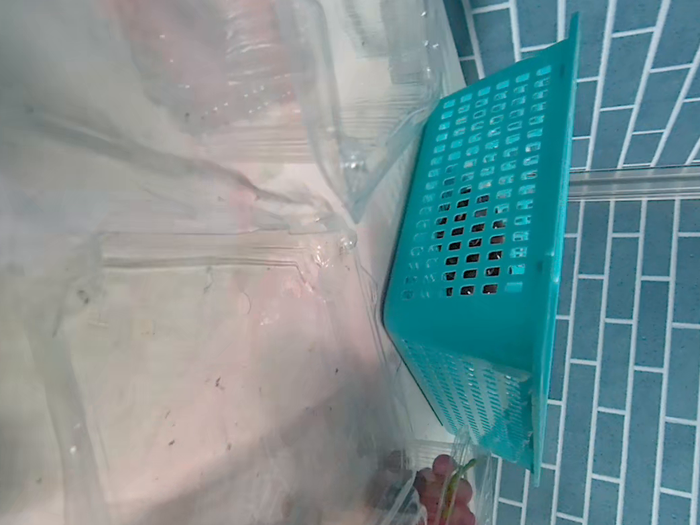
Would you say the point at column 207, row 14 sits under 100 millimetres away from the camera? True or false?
false
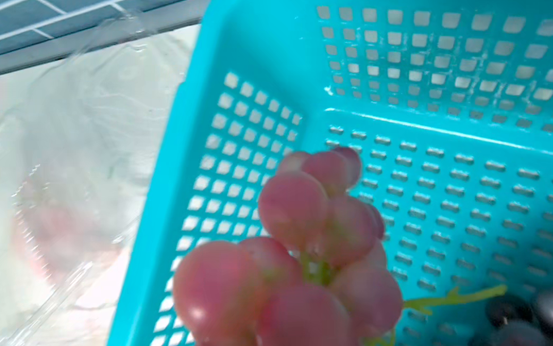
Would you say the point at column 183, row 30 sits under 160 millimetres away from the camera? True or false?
false
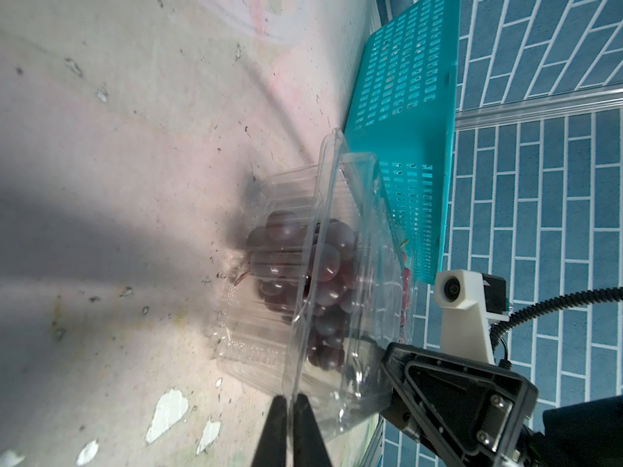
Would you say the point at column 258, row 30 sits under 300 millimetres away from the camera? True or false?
true
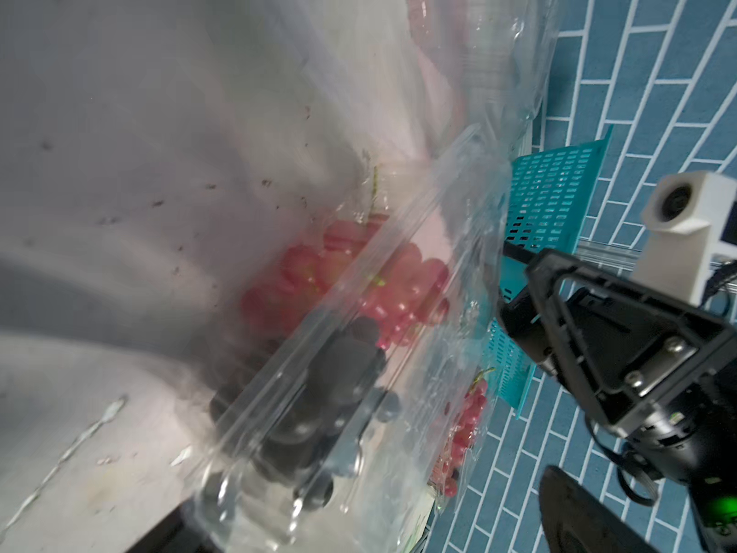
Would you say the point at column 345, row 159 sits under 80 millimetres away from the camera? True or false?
false
